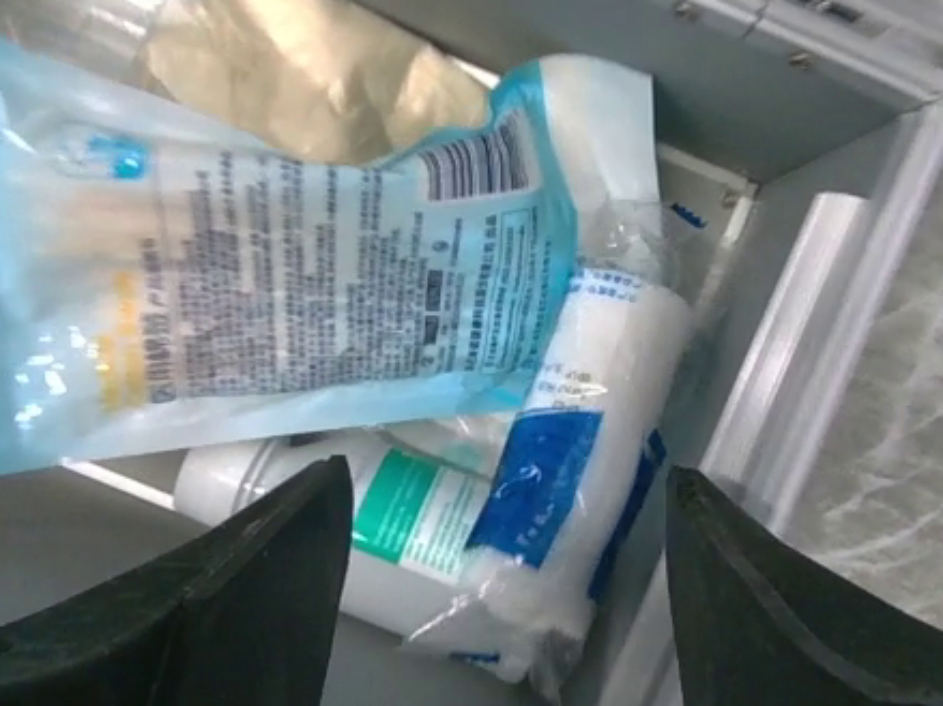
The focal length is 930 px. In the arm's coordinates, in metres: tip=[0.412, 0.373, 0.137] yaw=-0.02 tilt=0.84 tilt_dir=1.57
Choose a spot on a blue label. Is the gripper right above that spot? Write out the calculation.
Blue label: pixel (578, 445)
Spot straight below the gripper: (522, 439)
Offset right in the picture ≈ 0.013 m
Offset up in the picture ≈ -0.001 m
Picture right, in the arm's axes = (cos(yaw), sin(yaw)) = (cos(-0.02), sin(-0.02)) = (1.000, -0.020)
Picture up, in the arm's axes = (-sin(yaw), cos(yaw)) = (0.020, 1.000)
Move = offset right × picture right + offset up × picture up = 0.013 × (1.000, -0.020) + (-0.001) × (0.020, 1.000) = (0.013, -0.001) m
New position = tip + move = (0.412, 0.373) + (0.013, -0.001) = (0.425, 0.372) m
Distance to move = √(0.013² + (-0.001)²) = 0.013 m
Lined up (within 0.02 m)? 0.013 < 0.02, so yes
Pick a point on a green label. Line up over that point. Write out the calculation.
Green label: pixel (372, 513)
Spot straight below the gripper: (522, 439)
Offset right in the picture ≈ -0.037 m
Offset up in the picture ≈ -0.020 m
Picture right, in the arm's axes = (cos(yaw), sin(yaw)) = (cos(-0.02), sin(-0.02)) = (1.000, -0.020)
Picture up, in the arm's axes = (-sin(yaw), cos(yaw)) = (0.020, 1.000)
Move = offset right × picture right + offset up × picture up = -0.037 × (1.000, -0.020) + (-0.020) × (0.020, 1.000) = (-0.037, -0.019) m
New position = tip + move = (0.412, 0.373) + (-0.037, -0.019) = (0.375, 0.354) m
Distance to move = √((-0.037)² + (-0.019)²) = 0.042 m
Lined up before moving (within 0.02 m)? 0.042 ≥ 0.02, so no
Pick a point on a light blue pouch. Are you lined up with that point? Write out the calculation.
Light blue pouch: pixel (194, 286)
Spot straight below the gripper: (522, 439)
Offset right in the picture ≈ -0.071 m
Offset up in the picture ≈ 0.035 m
Picture right, in the arm's axes = (cos(yaw), sin(yaw)) = (cos(-0.02), sin(-0.02)) = (1.000, -0.020)
Picture up, in the arm's axes = (-sin(yaw), cos(yaw)) = (0.020, 1.000)
Move = offset right × picture right + offset up × picture up = -0.071 × (1.000, -0.020) + 0.035 × (0.020, 1.000) = (-0.070, 0.036) m
New position = tip + move = (0.412, 0.373) + (-0.070, 0.036) = (0.342, 0.409) m
Distance to move = √((-0.070)² + 0.036²) = 0.079 m
Lined up (within 0.02 m)? 0.079 ≥ 0.02, so no
